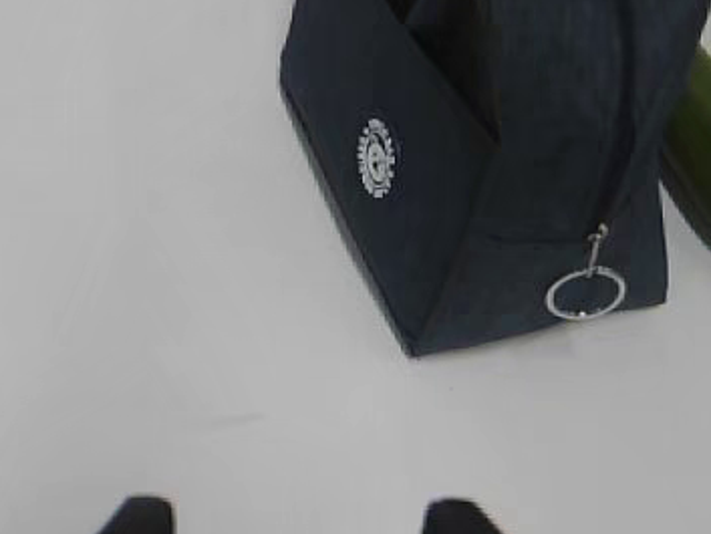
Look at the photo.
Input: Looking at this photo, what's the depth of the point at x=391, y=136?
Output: I'd say 16.4 in.
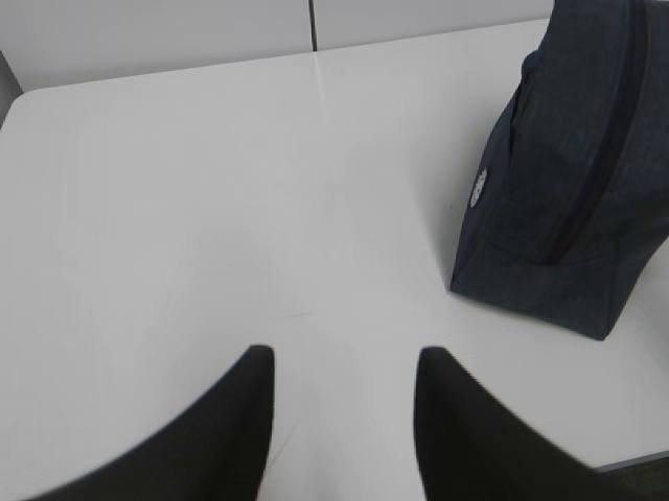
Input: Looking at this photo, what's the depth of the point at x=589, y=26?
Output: I'd say 10.9 in.
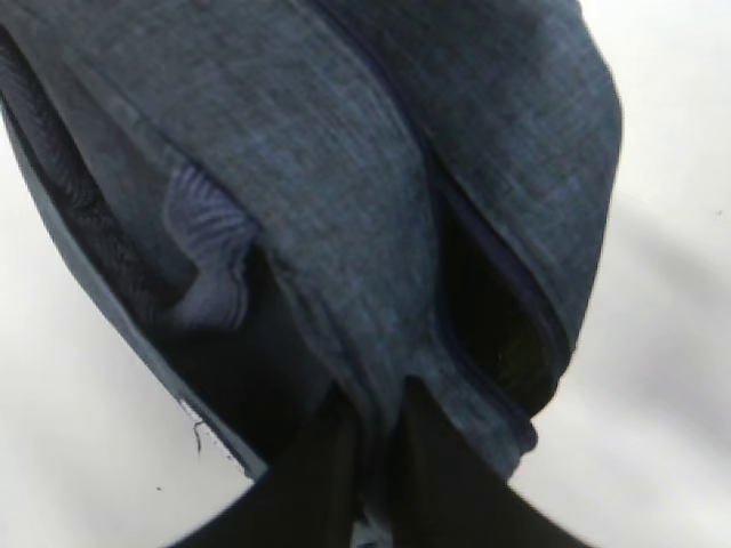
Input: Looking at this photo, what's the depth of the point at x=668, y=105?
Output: I'd say 13.1 in.
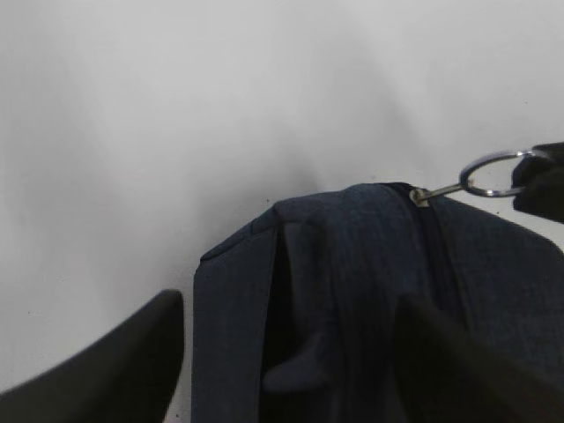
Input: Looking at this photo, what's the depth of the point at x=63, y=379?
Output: I'd say 2.9 in.
